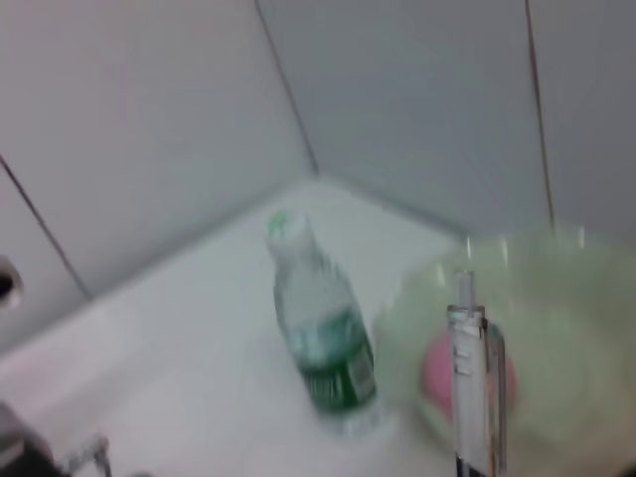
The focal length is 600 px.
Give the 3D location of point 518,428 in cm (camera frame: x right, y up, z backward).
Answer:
(14.3, -14.0, -44.8)

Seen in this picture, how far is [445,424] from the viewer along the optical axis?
424mm

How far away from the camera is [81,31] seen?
686 millimetres

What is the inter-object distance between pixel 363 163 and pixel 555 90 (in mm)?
326

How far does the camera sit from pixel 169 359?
0.652 metres

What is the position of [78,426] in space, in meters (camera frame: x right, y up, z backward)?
(-0.244, -0.186, -0.602)

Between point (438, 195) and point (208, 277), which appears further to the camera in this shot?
point (208, 277)

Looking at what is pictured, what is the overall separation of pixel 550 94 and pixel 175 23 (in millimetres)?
470

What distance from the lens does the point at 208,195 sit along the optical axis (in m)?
0.841

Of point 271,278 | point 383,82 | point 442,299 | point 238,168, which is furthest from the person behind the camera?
point 238,168

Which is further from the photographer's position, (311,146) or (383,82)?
(311,146)

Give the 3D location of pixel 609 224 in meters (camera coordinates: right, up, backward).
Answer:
(0.219, 0.012, -0.467)

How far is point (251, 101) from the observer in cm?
81.4

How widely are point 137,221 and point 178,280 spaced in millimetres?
101

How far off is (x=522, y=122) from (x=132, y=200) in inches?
20.28

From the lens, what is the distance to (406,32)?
553 millimetres

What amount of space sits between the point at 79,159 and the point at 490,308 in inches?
20.42

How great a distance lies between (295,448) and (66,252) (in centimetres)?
44.8

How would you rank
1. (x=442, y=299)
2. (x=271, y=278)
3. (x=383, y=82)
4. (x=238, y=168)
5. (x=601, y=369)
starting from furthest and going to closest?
(x=238, y=168)
(x=271, y=278)
(x=383, y=82)
(x=442, y=299)
(x=601, y=369)

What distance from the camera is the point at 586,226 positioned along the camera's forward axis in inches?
19.24

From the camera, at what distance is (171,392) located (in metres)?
0.604

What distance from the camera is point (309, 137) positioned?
0.844 m

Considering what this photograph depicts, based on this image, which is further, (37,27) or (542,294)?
(37,27)
